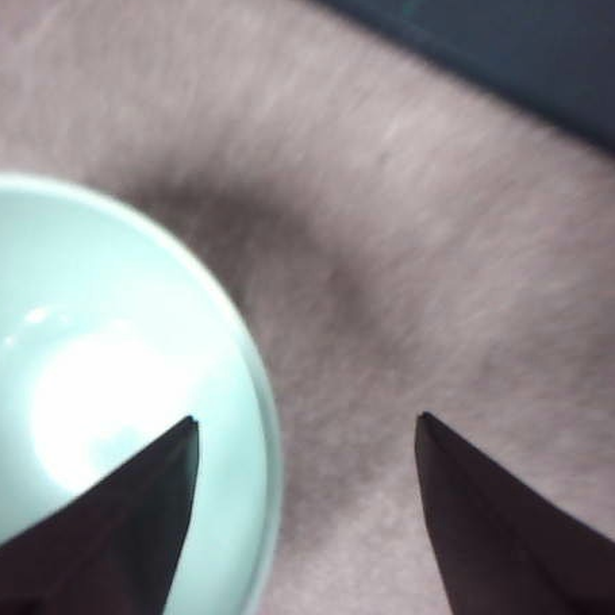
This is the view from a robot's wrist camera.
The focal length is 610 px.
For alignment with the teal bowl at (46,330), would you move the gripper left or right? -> Left, I think.
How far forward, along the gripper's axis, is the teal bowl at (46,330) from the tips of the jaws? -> Around 52 mm forward.
